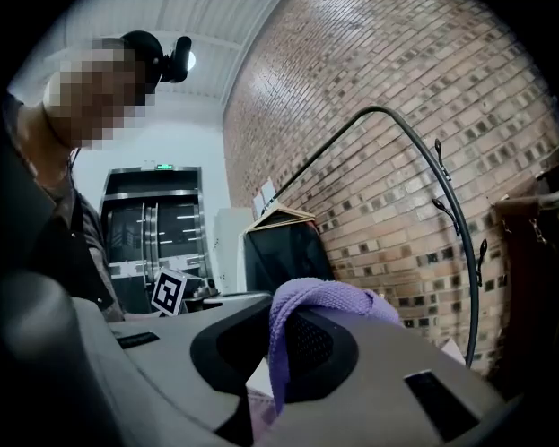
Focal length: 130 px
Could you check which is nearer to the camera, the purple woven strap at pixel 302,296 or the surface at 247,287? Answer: The purple woven strap at pixel 302,296
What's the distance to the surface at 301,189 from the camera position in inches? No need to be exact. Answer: 39 inches
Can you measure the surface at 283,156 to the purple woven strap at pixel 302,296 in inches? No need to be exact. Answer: 49 inches
